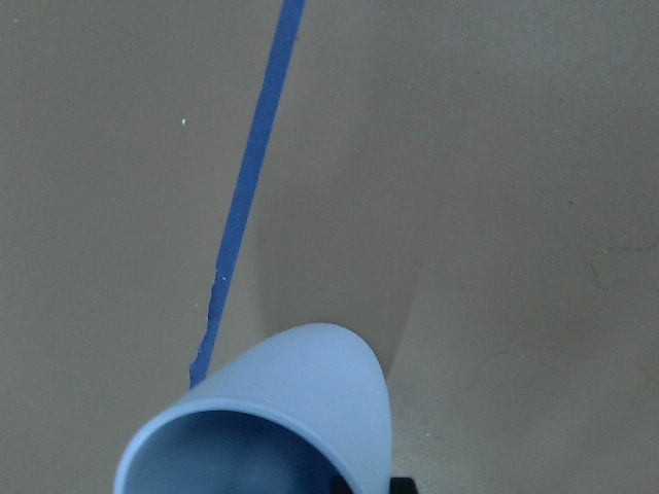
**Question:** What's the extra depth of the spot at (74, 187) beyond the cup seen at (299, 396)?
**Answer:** 10.7 cm, approximately.

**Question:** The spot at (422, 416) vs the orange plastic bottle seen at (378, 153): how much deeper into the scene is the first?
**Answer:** No orange plastic bottle in view, so I can't say.

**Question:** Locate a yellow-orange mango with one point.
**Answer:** The camera can't see the yellow-orange mango from here.

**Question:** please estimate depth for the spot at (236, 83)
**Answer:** It's roughly 22.0 cm from the lens.

